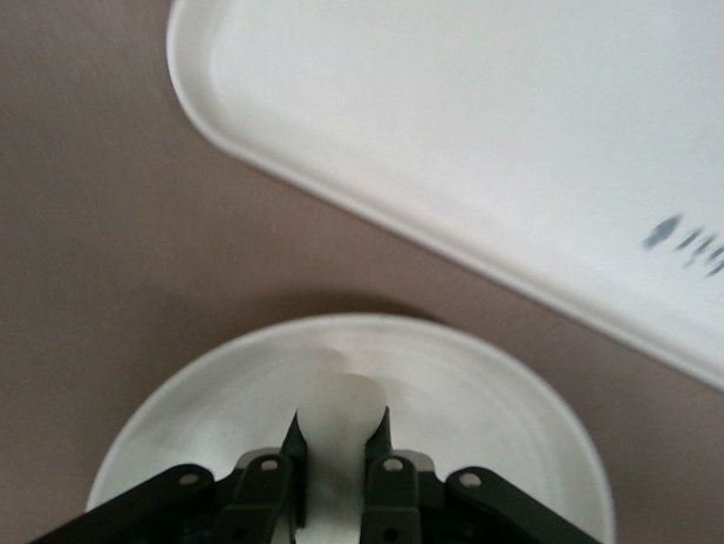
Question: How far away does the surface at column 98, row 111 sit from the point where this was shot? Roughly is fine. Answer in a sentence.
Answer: The scene depth at the surface at column 98, row 111 is 16cm.

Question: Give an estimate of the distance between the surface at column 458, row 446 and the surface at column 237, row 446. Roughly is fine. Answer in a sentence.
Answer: The segment joining the surface at column 458, row 446 and the surface at column 237, row 446 has a length of 9cm.

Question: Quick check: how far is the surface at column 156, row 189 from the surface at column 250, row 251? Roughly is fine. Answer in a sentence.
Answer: The distance of the surface at column 156, row 189 from the surface at column 250, row 251 is about 4cm.

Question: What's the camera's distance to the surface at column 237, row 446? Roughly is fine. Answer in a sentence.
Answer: The camera is separated from the surface at column 237, row 446 by 17cm.

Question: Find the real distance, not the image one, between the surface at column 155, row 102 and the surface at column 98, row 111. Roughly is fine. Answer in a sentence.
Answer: A straight line from the surface at column 155, row 102 to the surface at column 98, row 111 would be 2cm long.

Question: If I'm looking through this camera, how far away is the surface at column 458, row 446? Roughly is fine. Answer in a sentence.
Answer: In camera coordinates, the surface at column 458, row 446 has a depth of 18cm.

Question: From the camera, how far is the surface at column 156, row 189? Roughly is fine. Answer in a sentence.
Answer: The z-distance from the camera to the surface at column 156, row 189 is 16cm.

